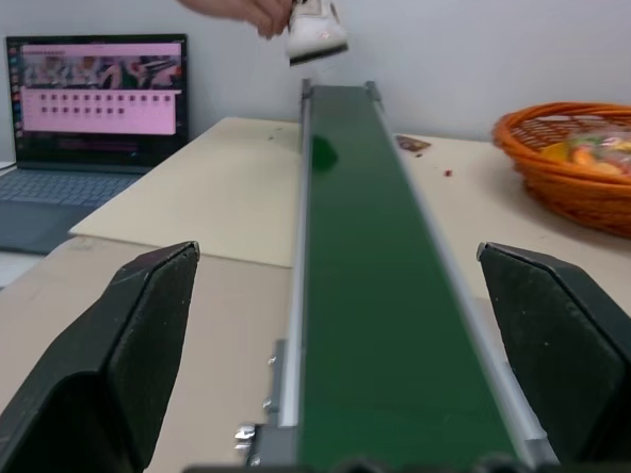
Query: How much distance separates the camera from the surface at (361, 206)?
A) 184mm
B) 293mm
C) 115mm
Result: B)
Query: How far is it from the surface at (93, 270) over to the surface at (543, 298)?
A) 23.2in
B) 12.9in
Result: B)
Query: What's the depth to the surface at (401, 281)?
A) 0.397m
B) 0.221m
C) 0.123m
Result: B)
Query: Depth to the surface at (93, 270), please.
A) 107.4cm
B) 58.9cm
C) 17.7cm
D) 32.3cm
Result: D)
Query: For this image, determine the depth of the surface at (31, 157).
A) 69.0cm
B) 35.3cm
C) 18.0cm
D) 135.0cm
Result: A)
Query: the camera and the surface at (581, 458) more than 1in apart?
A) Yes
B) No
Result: A)
